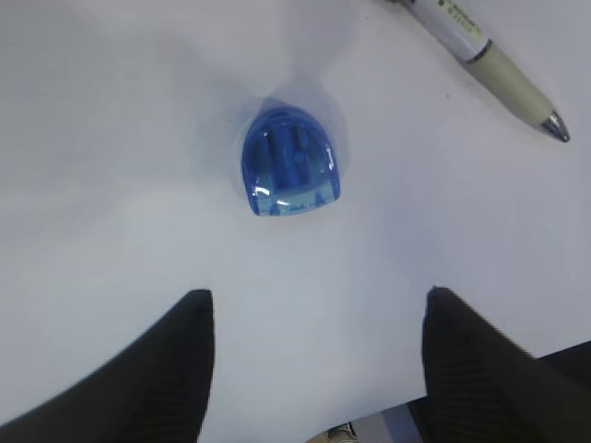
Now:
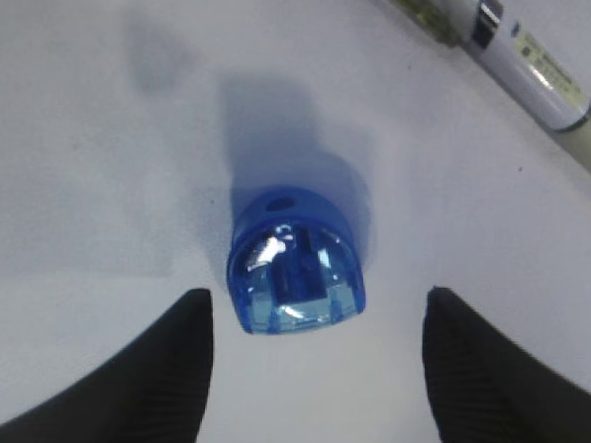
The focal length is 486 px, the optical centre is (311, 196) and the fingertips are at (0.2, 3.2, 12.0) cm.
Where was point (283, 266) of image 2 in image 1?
[281, 159]
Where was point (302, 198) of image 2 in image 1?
[294, 112]
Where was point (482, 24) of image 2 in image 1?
out of view
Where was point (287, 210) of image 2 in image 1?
[283, 116]
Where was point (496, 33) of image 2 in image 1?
out of view
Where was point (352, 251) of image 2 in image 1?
[331, 151]
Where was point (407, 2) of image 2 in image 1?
out of view
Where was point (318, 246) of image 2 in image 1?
[305, 144]
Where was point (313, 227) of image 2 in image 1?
[302, 127]
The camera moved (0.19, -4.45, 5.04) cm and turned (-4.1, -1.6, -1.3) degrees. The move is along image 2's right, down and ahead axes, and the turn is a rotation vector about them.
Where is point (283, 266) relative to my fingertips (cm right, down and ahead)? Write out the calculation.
Same point in image 1: (281, 159)
Lens distortion: small
Corrected for the turn = (281, 159) rotated by (4.1, 1.6, 1.3) degrees = (296, 123)
Shift in y = 123 − 266 = -143 px
Pixels from centre = 123 − 196 = -73 px
Depth = (focal length × move down − pixels from centre × move ahead) / shift = (486 × (-4.45) − (-73) × 5.04) / (-143) = (-2162.7 − (-367.92)) / (-143) = -1794.78 / (-143) = 12.6 cm
Right of the camera = (x − centre x) × depth / focal length = (283 − 311) × 12.6 / 486 = -0.7 cm
Down from the camera = (y − centre y) × depth / focal length = (266 − 196) × 12.6 / 486 = 1.8 cm
Offset = (right, down, depth) − fingertips = (-0.7, 1.8, 12.6) − (0.2, 3.2, 12.0) = (-0.9, -1.4, 0.6) cm
Between the fingers? maybe
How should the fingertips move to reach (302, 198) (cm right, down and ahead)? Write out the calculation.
Same point in image 1: (294, 112)
Lens distortion: small
Corrected for the turn = (294, 112) rotated by (4.1, 1.6, 1.3) degrees = (310, 76)
Shift in y = 76 − 198 = -122 px
Pixels from centre = 76 − 196 = -120 px
Depth = (focal length × move down − pixels from centre × move ahead) / shift = (486 × (-4.45) − (-120) × 5.04) / (-122) = (-2162.7 − (-604.8)) / (-122) = -1557.9 / (-122) = 12.8 cm
Right of the camera = (x − centre x) × depth / focal length = (302 − 311) × 12.8 / 486 = -0.2 cm
Down from the camera = (y − centre y) × depth / focal length = (198 − 196) × 12.8 / 486 = 0.1 cm
Offset = (right, down, depth) − fingertips = (-0.2, 0.1, 12.8) − (0.2, 3.2, 12.0) = (-0.4, -3.1, 0.8) cm
Between the fingers? no
